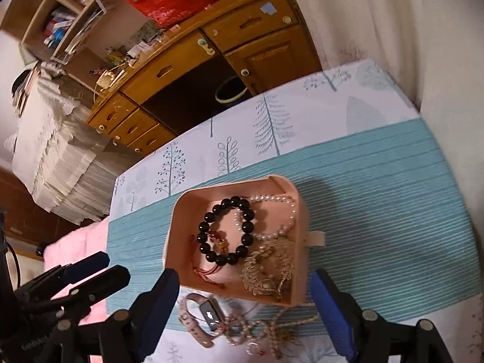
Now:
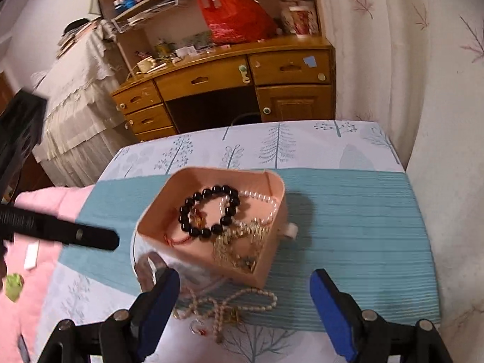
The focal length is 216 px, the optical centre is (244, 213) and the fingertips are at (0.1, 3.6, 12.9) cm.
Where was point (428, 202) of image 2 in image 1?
[455, 154]
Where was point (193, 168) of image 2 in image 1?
[194, 190]
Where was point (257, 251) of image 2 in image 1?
[288, 264]
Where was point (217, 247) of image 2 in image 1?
[246, 274]
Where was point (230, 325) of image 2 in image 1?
[284, 341]
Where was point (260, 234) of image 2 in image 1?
[287, 246]
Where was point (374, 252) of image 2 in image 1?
[409, 231]
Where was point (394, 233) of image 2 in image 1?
[427, 202]
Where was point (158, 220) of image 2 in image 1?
[181, 253]
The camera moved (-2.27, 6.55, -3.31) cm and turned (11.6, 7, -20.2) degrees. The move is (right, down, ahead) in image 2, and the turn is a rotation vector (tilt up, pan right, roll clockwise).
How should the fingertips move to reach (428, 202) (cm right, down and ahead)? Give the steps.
Match in image 1: (455, 154)
Lens distortion: too large to triangulate
Depth ≈ 21.2 cm
Right of the camera ≈ 24.6 cm
Down from the camera ≈ -1.5 cm
From the fingertips = (right, down, depth) - fingertips = (24.6, -1.5, 21.2) - (0.1, 3.6, 12.9) = (24.5, -5.1, 8.3) cm
If I closed now, would that point be between the fingertips? no
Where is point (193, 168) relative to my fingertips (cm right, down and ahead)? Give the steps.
Match in image 1: (194, 190)
Lens distortion: small
Without the rotation = (194, 190) rotated by (-11.6, -7, 20.2) degrees = (170, 212)
Parallax in y = 212 - 168 = 44 px
Pixels from centre = 212 - 213 = -1 px
Depth = (focal length · move down - pixels from centre · move ahead) / parallax = (216 · 6.55 - (-1) · (-3.31)) / 44 = (1414.8 - 3.31) / 44 = 1411.49 / 44 = 32.1 cm
Right of the camera ≈ -7.8 cm
Down from the camera ≈ -7.0 cm
From the fingertips = (right, down, depth) - fingertips = (-7.8, -7.0, 32.1) - (0.1, 3.6, 12.9) = (-7.9, -10.6, 19.2) cm
If I closed now, would that point be between the fingertips? no
